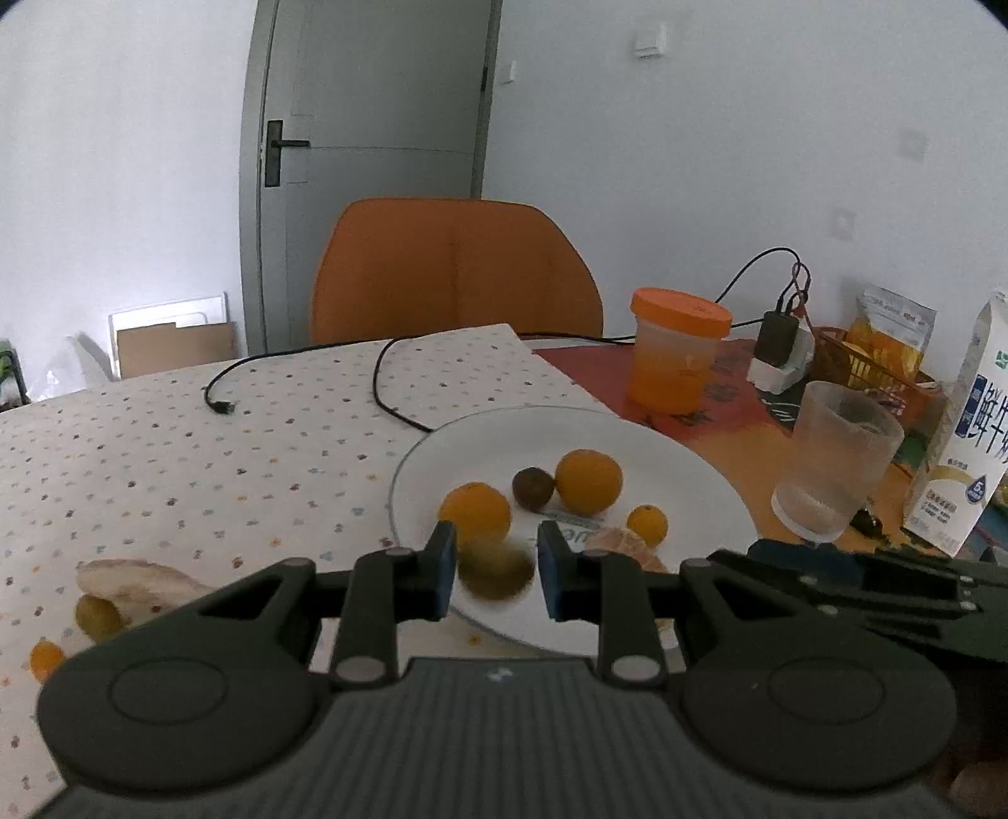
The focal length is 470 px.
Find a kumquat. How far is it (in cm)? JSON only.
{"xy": [647, 525], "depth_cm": 25.7}
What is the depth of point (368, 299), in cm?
63.3
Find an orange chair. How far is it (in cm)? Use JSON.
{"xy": [454, 271], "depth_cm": 73.8}
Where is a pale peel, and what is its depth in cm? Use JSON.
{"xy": [136, 583], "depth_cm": 16.2}
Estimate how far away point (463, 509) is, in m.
0.24
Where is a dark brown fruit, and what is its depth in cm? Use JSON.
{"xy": [533, 487], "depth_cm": 28.2}
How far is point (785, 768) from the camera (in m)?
0.04
